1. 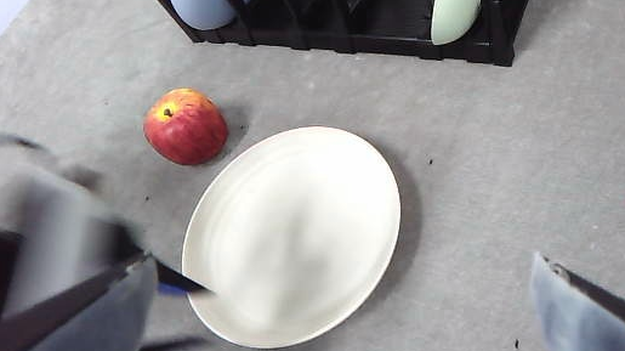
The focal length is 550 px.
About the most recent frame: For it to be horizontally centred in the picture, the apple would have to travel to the right.
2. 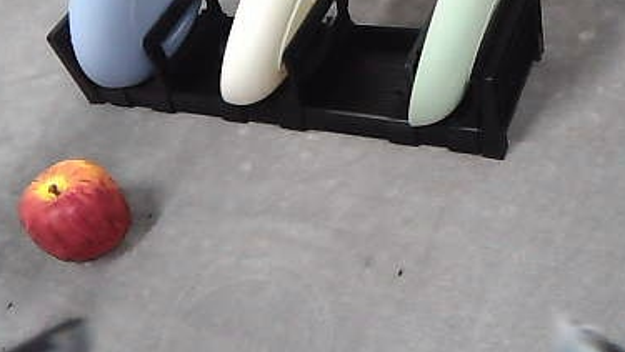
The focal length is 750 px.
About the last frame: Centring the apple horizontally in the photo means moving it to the right.
